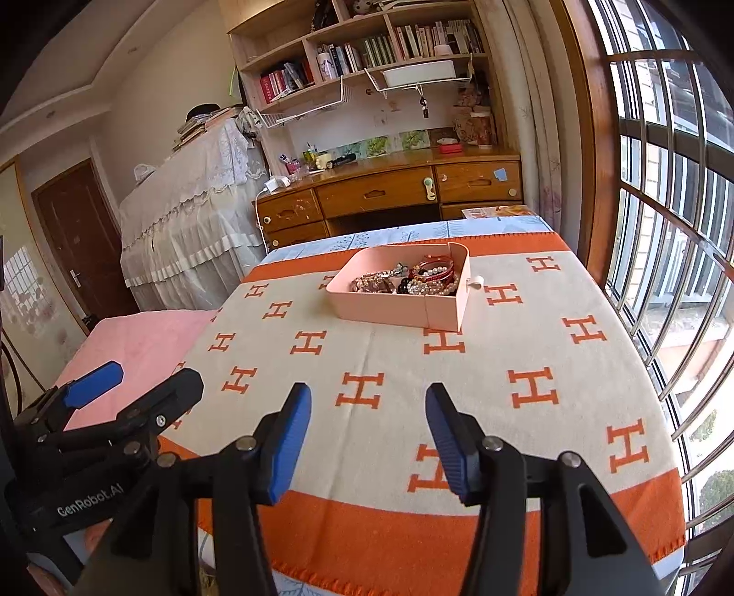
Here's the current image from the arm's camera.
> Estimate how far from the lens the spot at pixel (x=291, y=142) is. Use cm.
I'd estimate 140.0 cm.
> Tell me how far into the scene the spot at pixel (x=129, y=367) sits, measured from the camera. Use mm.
Roughly 689 mm from the viewpoint.
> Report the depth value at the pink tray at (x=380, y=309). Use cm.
That's 34.0 cm.
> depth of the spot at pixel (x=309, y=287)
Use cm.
Around 48.1 cm.
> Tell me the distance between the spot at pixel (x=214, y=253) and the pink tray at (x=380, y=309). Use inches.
It's about 51.0 in.
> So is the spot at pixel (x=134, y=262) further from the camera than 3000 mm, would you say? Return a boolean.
false
